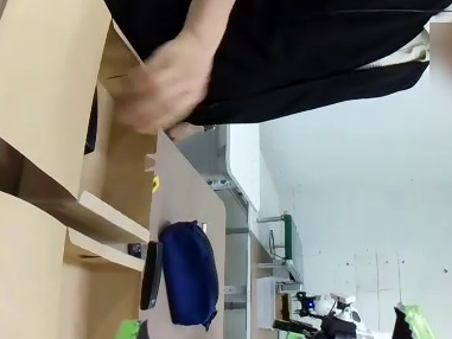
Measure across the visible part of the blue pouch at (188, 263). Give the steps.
True size ≈ 22.0 cm
Edge pixels: (181, 221), (199, 324)
Apparent size = √((199 - 181)² + (324 - 221)²) = 105 px
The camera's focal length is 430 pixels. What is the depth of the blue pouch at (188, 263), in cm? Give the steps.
Distance from the camera = focal length · true size / apparent size = 430 · 22.0 / 105 = 90.1 cm
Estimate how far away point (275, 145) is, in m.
3.13
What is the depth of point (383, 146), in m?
2.99
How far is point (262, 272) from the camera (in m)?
2.27
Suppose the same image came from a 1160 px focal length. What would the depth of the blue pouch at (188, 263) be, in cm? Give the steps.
Distance from the camera = focal length · true size / apparent size = 1160 · 22.0 / 105 = 243.0 cm
